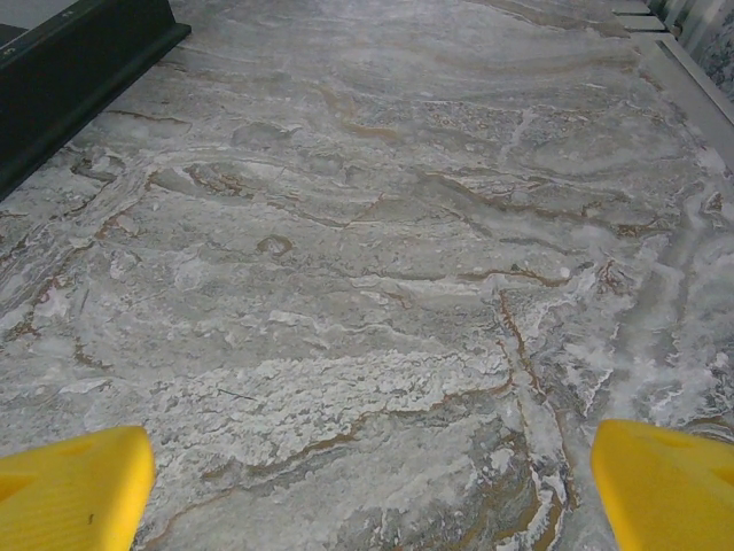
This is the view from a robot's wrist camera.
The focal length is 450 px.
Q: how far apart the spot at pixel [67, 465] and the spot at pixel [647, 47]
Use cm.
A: ~43.1 centimetres
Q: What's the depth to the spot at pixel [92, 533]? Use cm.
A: ~7.6 centimetres
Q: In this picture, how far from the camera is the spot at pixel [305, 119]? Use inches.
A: ~9.7 inches
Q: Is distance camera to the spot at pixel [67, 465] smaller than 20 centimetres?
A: yes
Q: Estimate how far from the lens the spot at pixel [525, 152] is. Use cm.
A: ~23.8 centimetres
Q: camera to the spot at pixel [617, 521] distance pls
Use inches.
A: ~3.4 inches
